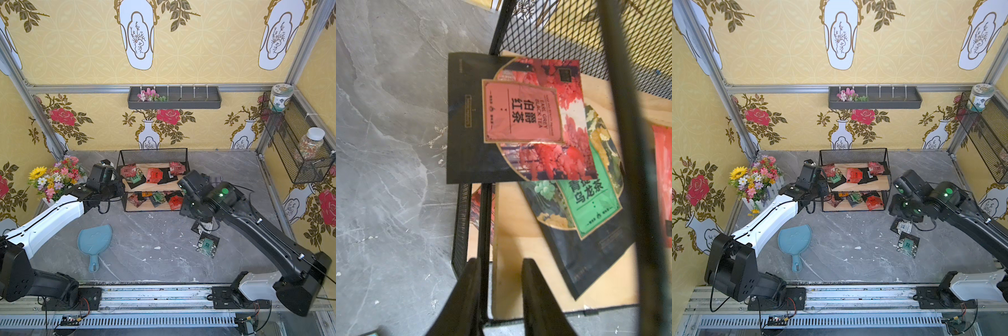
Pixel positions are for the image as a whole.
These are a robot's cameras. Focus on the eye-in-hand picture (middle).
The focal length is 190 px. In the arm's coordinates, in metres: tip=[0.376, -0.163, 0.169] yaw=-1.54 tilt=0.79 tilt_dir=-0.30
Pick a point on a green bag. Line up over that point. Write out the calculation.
Green bag: at (589, 206)
Going straight down, the gripper lands at: (497, 270)
Offset right in the image ~ 0.052 m
Offset up in the image ~ 0.030 m
Image right, in the arm's axes = (cos(yaw), sin(yaw)) = (cos(-1.54), sin(-1.54)) = (0.031, -1.000)
Image up, in the arm's axes = (-sin(yaw), cos(yaw)) = (1.000, 0.031)
Move = offset right * image right + offset up * image up = 0.052 * (0.031, -1.000) + 0.030 * (1.000, 0.031) = (0.032, -0.051) m
Target = tip + move = (0.376, -0.163) + (0.032, -0.051) = (0.408, -0.214) m
Distance to move = sqrt(0.032**2 + (-0.051)**2) = 0.060 m
Already lined up (within 0.02 m)? 0.060 >= 0.02, so no
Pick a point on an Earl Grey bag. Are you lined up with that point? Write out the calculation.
Earl Grey bag: at (519, 116)
Going straight down, the gripper lands at: (497, 270)
Offset right in the image ~ 0.009 m
Offset up in the image ~ 0.076 m
Image right, in the arm's axes = (cos(yaw), sin(yaw)) = (cos(-1.54), sin(-1.54)) = (0.031, -1.000)
Image up, in the arm's axes = (-sin(yaw), cos(yaw)) = (1.000, 0.031)
Move = offset right * image right + offset up * image up = 0.009 * (0.031, -1.000) + 0.076 * (1.000, 0.031) = (0.076, -0.007) m
Target = tip + move = (0.376, -0.163) + (0.076, -0.007) = (0.452, -0.170) m
Distance to move = sqrt(0.076**2 + (-0.007)**2) = 0.076 m
Lined up (within 0.02 m)? 0.076 >= 0.02, so no
